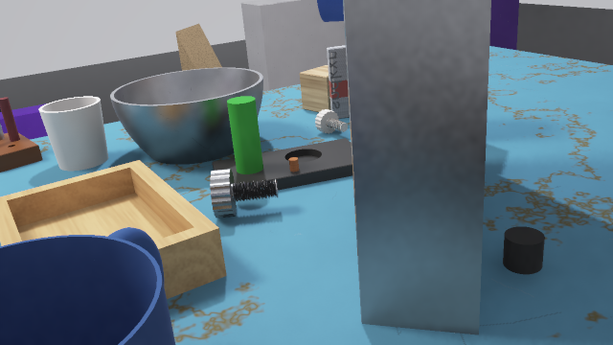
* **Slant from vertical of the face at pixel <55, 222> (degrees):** 90°
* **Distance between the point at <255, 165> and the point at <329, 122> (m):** 0.106 m
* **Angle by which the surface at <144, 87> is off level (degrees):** 83°
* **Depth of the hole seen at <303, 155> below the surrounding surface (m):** 0.005 m
